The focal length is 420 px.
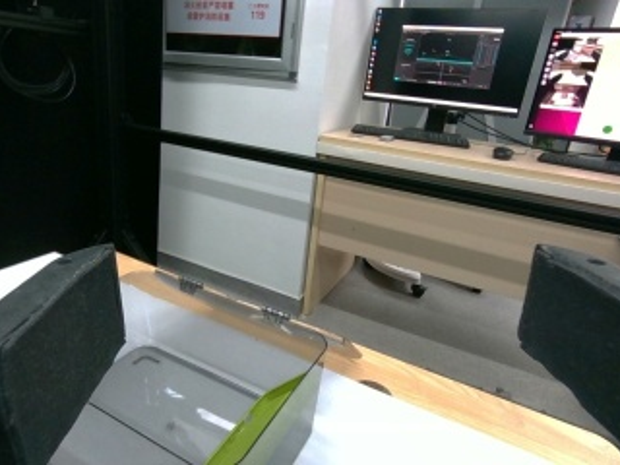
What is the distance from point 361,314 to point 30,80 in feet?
4.928

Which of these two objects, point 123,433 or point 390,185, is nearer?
point 123,433

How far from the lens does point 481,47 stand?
1548 millimetres

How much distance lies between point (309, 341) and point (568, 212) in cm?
82.8

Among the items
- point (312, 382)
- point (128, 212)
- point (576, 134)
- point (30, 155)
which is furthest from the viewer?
point (128, 212)

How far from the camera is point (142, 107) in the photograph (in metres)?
1.464

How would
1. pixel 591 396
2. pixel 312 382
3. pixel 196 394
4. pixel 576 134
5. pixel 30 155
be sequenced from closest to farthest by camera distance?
1. pixel 591 396
2. pixel 312 382
3. pixel 196 394
4. pixel 30 155
5. pixel 576 134

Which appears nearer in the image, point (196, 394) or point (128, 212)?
point (196, 394)

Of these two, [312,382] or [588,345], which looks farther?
[312,382]

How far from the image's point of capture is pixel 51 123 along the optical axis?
1.398 meters

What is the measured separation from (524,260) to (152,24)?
142.2cm

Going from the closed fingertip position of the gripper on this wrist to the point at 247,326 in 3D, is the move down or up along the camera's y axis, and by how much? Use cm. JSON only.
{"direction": "down", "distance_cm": 8.8}

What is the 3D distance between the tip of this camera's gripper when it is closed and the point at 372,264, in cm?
201.8

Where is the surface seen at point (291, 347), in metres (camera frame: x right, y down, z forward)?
(-0.018, 0.110, 0.400)

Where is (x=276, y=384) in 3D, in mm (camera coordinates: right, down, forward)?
(-35, 157, 433)

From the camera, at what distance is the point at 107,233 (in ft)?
5.342

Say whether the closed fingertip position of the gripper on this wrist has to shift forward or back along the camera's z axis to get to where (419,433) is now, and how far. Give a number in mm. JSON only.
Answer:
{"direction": "forward", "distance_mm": 300}

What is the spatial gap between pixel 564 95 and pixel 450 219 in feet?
1.923

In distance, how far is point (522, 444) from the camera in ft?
1.464

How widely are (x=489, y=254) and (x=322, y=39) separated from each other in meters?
0.878

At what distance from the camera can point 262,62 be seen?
57.09 inches

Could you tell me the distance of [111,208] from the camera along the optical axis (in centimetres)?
157.9

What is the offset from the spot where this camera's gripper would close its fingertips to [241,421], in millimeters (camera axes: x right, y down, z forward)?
(-65, 169, 272)

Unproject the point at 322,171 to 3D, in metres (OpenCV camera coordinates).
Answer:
(0.034, -0.170, 1.184)

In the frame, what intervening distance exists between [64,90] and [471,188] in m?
1.356

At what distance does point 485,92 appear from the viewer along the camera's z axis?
1580 mm

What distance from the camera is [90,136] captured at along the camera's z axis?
1.531 metres
